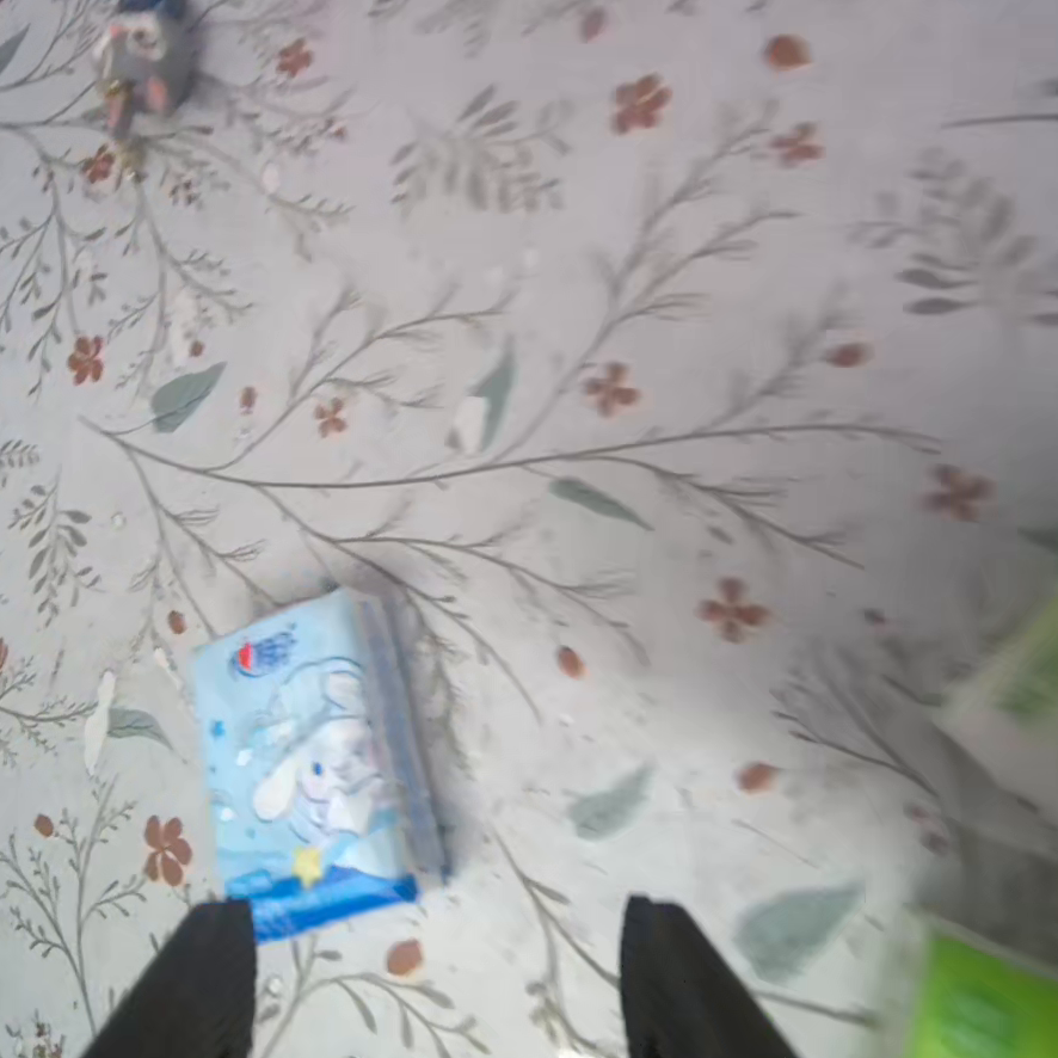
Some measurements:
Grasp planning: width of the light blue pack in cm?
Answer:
5.5 centimetres
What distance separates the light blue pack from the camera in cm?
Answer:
19.5 centimetres
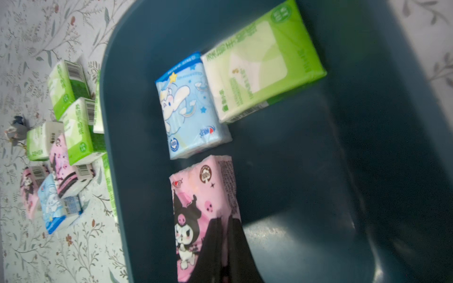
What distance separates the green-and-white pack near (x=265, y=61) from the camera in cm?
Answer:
10.2 centimetres
